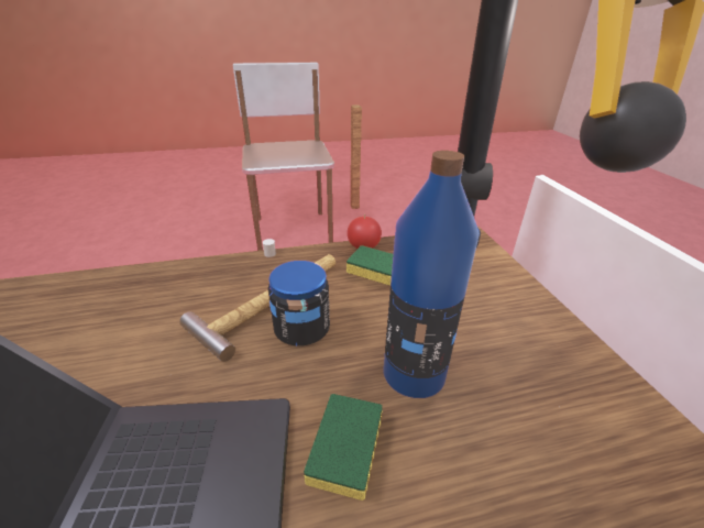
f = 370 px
Input: Find the distance between the spot at pixel x=286, y=226 and the camera. Report lengths in centimeters. Digits only.
Output: 223.4
Input: Is the jar at x=299, y=303 in front of the ball at x=635, y=129, as seen from the camera? Answer yes or no.
Output: No.
Input: In terms of distance to the camera, which is greater: the spot at pixel x=424, y=279 or the sponge at x=371, y=264?
Output: sponge at x=371, y=264
Input: How far is the spot at pixel x=420, y=317 from where the picture was taken (centimeters)? Digits only.
Output: 41.8
